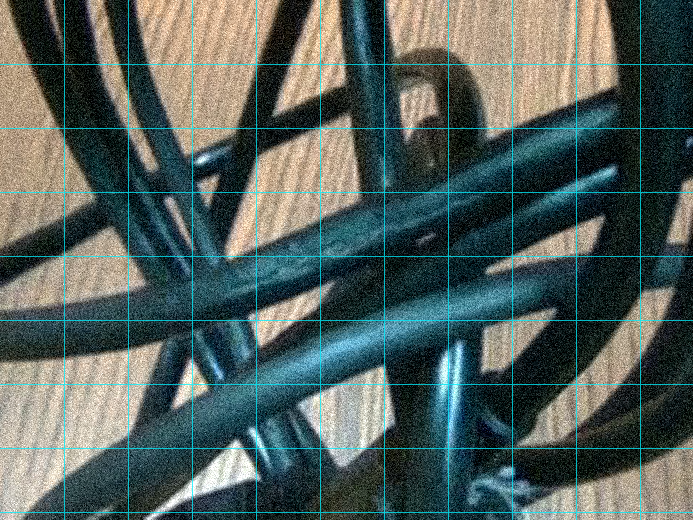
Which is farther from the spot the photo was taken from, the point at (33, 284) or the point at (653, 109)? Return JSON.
{"answer": "point at (33, 284)"}
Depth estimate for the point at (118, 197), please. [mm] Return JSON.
{"answer_mm": 136}
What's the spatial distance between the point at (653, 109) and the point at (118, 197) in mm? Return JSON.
{"answer_mm": 86}
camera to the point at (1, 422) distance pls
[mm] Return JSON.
{"answer_mm": 459}
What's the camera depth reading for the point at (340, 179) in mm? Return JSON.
{"answer_mm": 499}
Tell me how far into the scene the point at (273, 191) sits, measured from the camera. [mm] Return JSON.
{"answer_mm": 502}
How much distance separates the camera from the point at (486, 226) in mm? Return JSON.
{"answer_mm": 86}
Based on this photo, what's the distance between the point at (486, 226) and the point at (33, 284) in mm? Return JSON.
{"answer_mm": 442}
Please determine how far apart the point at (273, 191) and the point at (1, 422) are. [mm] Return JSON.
{"answer_mm": 167}
